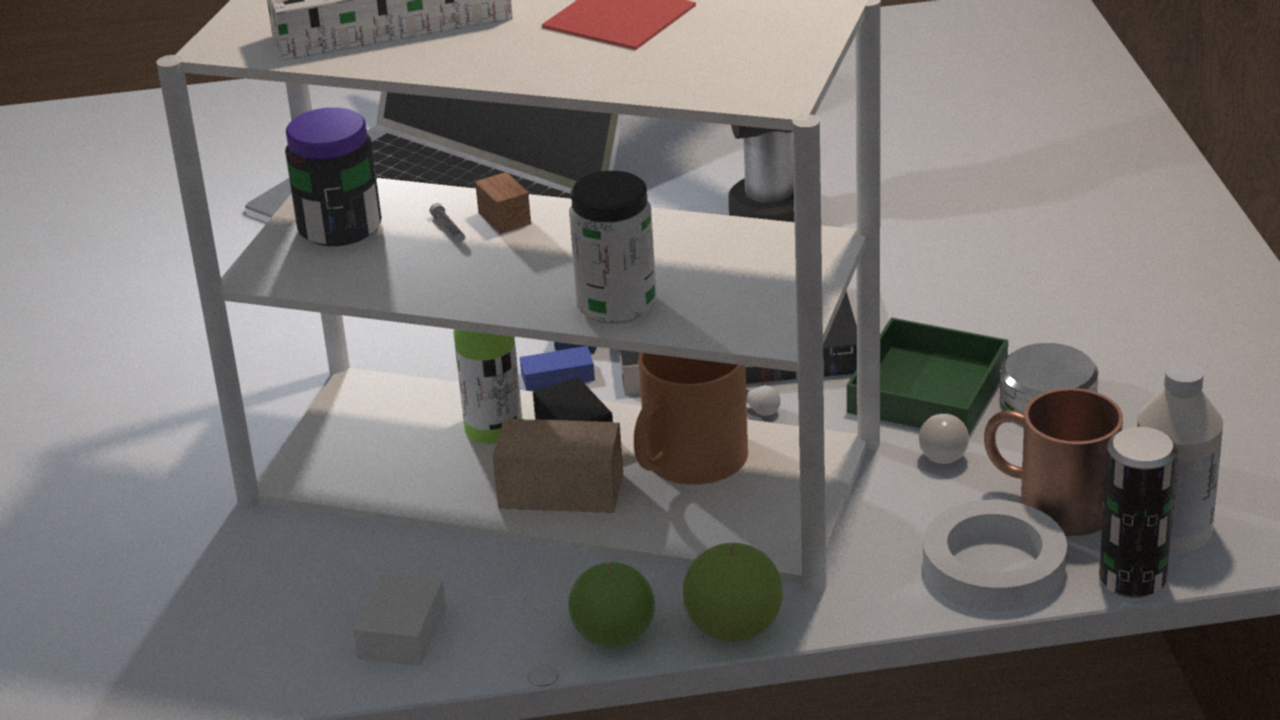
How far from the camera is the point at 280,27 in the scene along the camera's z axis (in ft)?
5.909

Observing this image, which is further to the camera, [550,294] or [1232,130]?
[1232,130]

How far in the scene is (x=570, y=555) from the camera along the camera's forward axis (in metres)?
1.974

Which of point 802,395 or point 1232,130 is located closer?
point 802,395

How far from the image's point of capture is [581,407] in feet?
6.820

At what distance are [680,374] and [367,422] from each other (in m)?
0.289

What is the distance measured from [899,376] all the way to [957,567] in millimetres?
305

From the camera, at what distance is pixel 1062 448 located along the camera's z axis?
1913 mm

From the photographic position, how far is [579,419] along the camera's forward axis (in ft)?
6.771

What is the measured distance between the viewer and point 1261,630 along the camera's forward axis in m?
2.477

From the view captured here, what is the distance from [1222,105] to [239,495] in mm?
1058

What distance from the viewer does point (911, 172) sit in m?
2.477

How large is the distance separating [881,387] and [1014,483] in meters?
0.179

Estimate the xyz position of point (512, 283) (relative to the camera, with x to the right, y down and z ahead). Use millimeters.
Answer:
(-103, -62, 1924)

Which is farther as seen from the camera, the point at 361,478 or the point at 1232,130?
the point at 1232,130

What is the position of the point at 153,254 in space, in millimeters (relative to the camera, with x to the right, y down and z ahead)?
(-493, -107, 2421)

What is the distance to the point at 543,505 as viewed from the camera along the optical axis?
79.08 inches
